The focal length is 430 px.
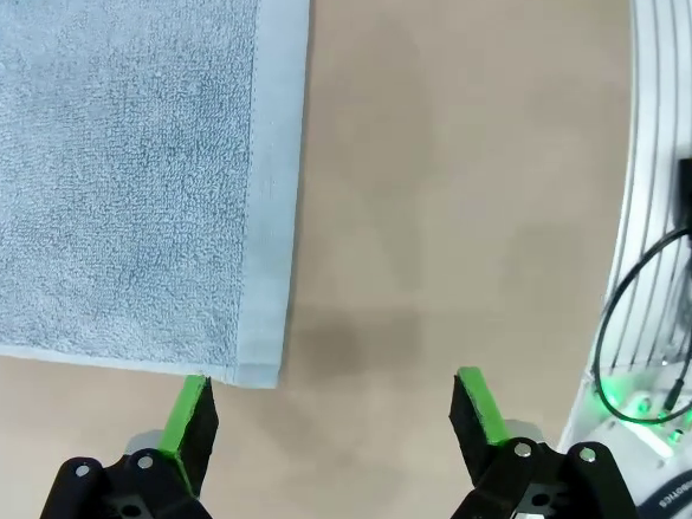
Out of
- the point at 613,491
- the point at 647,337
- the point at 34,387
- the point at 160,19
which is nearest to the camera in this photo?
the point at 613,491

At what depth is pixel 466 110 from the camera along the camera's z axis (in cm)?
15.1

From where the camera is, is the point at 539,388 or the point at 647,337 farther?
the point at 647,337

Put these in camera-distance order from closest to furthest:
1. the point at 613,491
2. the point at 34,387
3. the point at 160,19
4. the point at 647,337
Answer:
the point at 613,491 → the point at 160,19 → the point at 34,387 → the point at 647,337

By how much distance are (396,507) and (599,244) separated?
0.554 ft

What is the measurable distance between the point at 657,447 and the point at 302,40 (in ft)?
1.484

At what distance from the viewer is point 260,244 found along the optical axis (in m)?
0.156

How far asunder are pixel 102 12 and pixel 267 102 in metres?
0.076

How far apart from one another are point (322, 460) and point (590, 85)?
208 mm

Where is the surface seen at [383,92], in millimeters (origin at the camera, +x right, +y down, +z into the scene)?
(14, -60, 146)

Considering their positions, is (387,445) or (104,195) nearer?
(104,195)

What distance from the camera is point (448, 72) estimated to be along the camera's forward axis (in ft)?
0.479

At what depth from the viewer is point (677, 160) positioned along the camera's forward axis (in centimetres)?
32.0

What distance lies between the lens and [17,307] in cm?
15.0

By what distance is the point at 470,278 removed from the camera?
0.170 m

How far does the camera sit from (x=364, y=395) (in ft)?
0.589

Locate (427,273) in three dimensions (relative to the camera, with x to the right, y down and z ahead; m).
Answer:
(0.032, 0.006, 0.167)

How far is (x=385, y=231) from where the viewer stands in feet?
0.525

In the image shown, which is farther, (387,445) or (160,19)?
(387,445)

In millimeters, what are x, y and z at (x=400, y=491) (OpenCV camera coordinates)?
(29, 120, 200)

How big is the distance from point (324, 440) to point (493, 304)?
9.7 cm

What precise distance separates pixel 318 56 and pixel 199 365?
129 millimetres

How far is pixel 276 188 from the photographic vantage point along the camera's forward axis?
151mm
